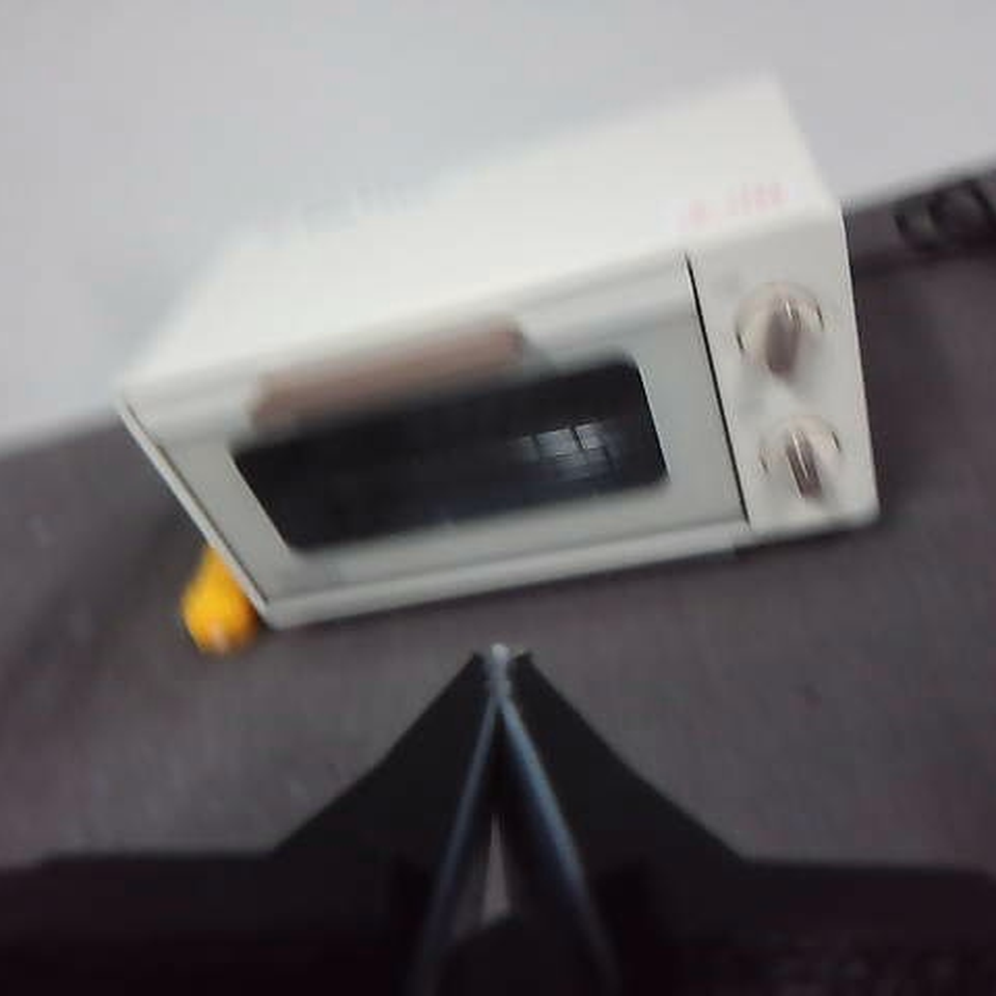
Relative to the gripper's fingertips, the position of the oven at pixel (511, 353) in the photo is higher.
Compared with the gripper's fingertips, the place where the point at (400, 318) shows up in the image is higher.
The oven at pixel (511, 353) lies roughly 293 mm from the fingertips.
